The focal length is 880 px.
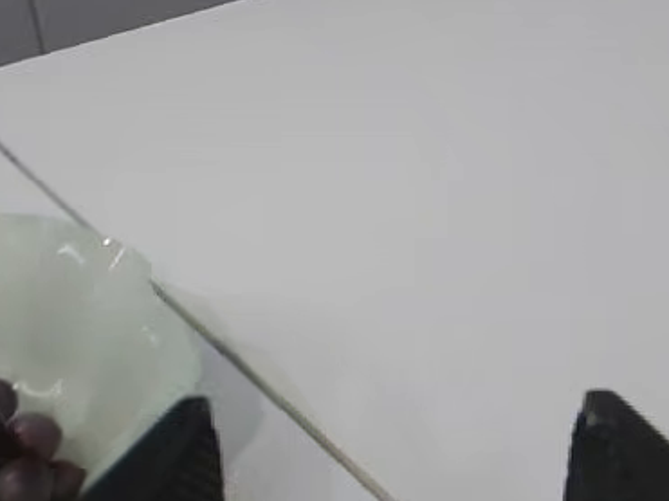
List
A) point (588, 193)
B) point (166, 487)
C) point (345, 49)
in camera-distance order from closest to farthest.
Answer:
point (166, 487), point (588, 193), point (345, 49)

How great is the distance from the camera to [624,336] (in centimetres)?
39.5

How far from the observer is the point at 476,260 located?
449 mm

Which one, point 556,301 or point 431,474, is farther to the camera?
point 556,301

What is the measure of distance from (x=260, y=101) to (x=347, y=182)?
127 mm

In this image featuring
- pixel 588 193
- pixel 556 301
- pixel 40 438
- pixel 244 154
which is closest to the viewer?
pixel 40 438

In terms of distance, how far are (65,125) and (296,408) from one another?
31.2cm

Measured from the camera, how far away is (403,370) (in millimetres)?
386

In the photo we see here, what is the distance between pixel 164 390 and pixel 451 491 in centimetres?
11.2

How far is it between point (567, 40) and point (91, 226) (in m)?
0.393

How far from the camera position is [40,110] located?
616 millimetres

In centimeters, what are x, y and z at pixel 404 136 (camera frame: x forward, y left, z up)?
(56.2, -4.5, 7.3)

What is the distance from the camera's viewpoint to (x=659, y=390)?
1.203 feet

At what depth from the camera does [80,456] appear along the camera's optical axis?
34.8 centimetres

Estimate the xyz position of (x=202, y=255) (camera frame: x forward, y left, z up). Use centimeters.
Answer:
(46.7, 6.8, -0.2)

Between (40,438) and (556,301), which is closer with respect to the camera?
(40,438)

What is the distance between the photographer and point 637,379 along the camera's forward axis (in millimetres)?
372

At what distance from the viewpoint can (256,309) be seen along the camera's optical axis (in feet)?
1.401

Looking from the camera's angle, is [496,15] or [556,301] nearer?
[556,301]

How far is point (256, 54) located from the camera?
680mm

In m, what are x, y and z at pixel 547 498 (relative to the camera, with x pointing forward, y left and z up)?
(0.326, -0.079, -0.092)

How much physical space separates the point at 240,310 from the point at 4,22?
75.3 centimetres

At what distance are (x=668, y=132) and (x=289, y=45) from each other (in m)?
0.297
